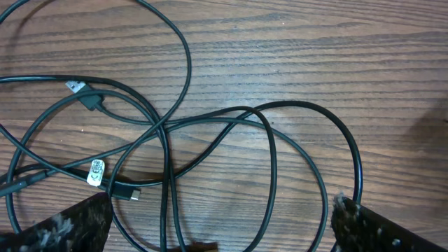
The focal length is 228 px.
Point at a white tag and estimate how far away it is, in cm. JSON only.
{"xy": [96, 172], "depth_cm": 18.4}
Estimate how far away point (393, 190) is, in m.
0.216
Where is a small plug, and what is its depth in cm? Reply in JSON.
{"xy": [123, 191], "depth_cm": 19.3}
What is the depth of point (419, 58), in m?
0.222
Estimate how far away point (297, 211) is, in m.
0.209
